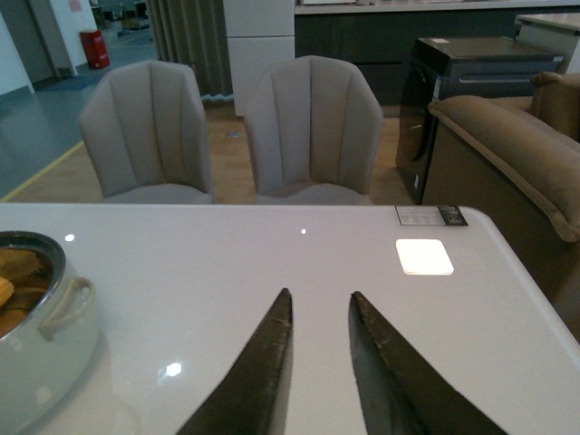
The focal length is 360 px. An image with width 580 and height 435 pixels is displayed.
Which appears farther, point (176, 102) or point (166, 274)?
point (176, 102)

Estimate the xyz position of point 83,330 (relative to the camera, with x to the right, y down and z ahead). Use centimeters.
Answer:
(-23.2, 12.2, 40.1)

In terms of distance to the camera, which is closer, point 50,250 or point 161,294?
point 50,250

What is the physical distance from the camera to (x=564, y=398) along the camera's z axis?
439 mm

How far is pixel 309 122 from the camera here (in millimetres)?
1308

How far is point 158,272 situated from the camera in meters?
0.636

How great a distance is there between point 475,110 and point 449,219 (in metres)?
0.943

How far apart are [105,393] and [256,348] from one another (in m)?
0.464

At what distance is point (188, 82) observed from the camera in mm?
1221

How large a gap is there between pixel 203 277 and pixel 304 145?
2.771ft

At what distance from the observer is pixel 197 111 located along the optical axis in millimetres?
1231

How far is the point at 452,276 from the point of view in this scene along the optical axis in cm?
62.0

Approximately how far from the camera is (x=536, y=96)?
4.970 ft

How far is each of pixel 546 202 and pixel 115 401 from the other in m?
1.109

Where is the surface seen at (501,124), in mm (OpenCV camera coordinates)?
(761, -350, 1289)

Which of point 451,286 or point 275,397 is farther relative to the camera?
point 451,286

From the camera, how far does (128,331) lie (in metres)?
0.519
